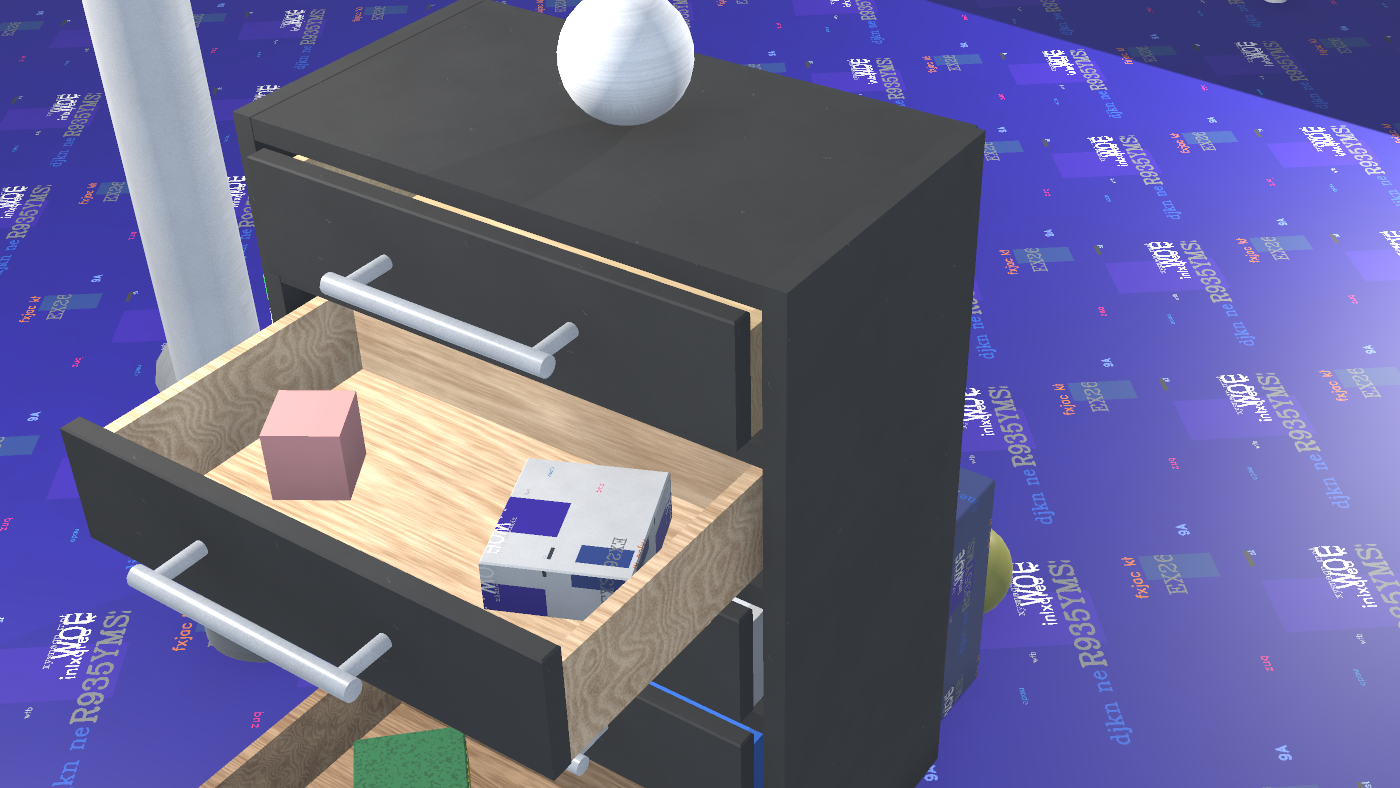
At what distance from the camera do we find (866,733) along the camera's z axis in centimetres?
96.4

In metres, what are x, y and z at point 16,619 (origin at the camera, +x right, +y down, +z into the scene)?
(-0.478, 0.158, 1.214)

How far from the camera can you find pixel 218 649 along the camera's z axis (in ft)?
3.855

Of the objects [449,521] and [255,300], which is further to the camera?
[255,300]

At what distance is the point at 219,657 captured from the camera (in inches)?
46.33

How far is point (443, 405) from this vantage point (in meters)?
0.949

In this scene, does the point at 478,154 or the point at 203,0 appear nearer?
the point at 478,154

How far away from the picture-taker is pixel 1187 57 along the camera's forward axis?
195.1cm

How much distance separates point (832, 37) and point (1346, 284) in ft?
2.339

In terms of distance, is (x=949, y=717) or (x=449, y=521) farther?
(x=949, y=717)

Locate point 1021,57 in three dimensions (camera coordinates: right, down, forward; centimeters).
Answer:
(36.4, -38.1, 196.2)

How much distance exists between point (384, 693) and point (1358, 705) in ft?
2.043

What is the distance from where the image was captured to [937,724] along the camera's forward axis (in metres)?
1.064

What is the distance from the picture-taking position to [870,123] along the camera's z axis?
0.851 m

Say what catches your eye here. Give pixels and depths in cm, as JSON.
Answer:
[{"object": "cube", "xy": [313, 445], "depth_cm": 86.2}, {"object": "ball", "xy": [625, 59], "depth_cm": 81.0}]

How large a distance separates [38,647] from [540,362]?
23.77 inches

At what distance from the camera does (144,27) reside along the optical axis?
932 mm

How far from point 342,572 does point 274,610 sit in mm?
70
